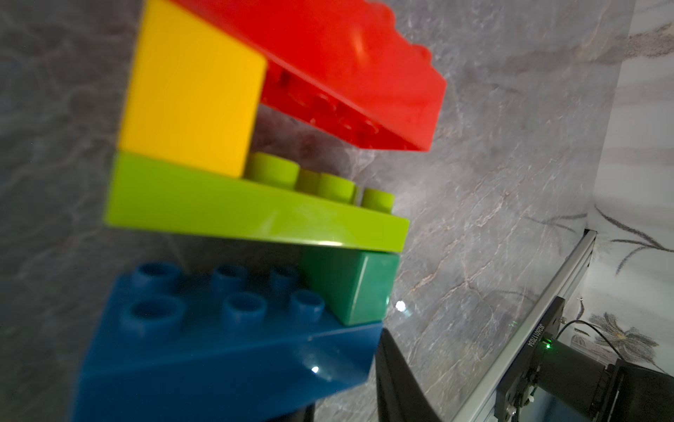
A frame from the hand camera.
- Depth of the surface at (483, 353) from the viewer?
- About 22.8 centimeters
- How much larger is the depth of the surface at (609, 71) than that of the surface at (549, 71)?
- About 11.7 centimeters
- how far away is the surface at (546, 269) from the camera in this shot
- About 31.1 centimeters
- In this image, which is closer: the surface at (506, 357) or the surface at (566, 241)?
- The surface at (506, 357)
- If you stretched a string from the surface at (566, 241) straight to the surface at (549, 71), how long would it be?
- About 28.1 centimeters
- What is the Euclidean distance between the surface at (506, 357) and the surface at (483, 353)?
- About 7.0 centimeters
